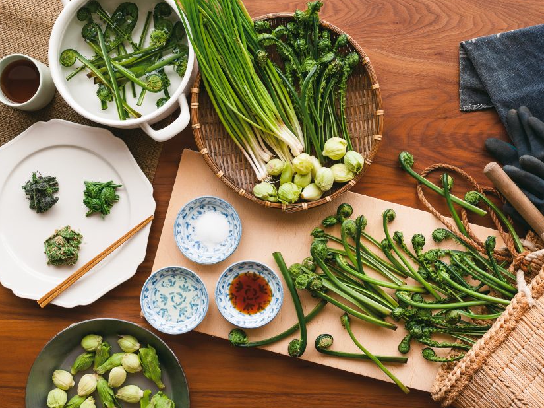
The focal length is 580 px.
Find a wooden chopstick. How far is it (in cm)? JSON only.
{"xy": [90, 265], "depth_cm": 86.6}
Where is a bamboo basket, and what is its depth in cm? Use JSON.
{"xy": [355, 113], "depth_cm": 87.6}
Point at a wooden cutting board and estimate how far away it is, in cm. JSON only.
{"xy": [295, 249], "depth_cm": 89.2}
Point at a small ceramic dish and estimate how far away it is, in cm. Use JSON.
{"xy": [194, 229], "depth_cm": 87.6}
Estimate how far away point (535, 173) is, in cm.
87.0
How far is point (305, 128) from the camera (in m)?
0.854
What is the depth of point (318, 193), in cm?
84.1
